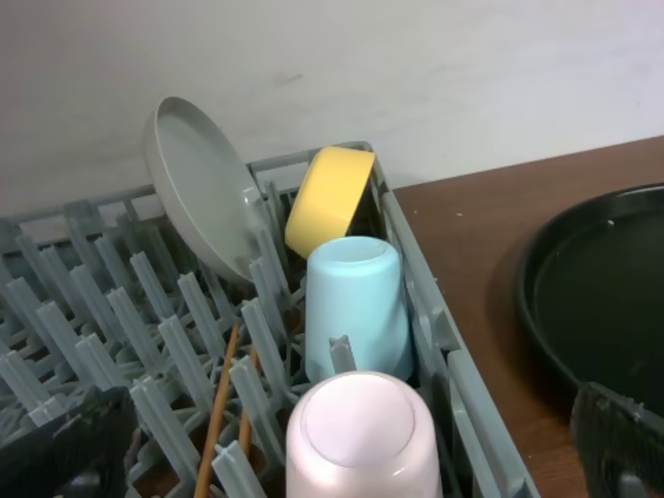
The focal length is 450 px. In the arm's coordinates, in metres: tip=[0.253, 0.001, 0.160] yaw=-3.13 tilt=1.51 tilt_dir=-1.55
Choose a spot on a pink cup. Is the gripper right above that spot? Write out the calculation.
Pink cup: at (361, 441)
Where the gripper would land: below the picture
Offset right in the picture ~ -0.010 m
Offset up in the picture ~ 0.045 m
Picture right, in the arm's axes = (cos(yaw), sin(yaw)) = (cos(-3.13), sin(-3.13)) = (-1.000, -0.012)
Picture up, in the arm's axes = (-sin(yaw), cos(yaw)) = (0.012, -1.000)
Move = offset right * picture right + offset up * picture up = -0.010 * (-1.000, -0.012) + 0.045 * (0.012, -1.000) = (0.011, -0.045) m
Goal = tip + move = (0.253, 0.001) + (0.011, -0.045) = (0.264, -0.044) m
Distance to move = sqrt(0.011**2 + (-0.045)**2) = 0.046 m
Lined up (within 0.02 m)? 0.046 >= 0.02, so no
